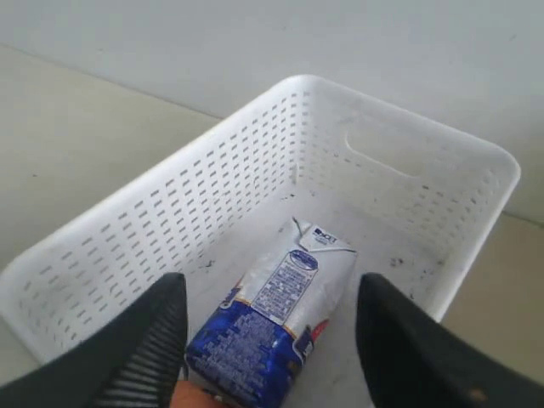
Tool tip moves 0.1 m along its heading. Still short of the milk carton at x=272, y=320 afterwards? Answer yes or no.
No
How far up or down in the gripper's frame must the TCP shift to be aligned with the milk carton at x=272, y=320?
Down by 0.052 m
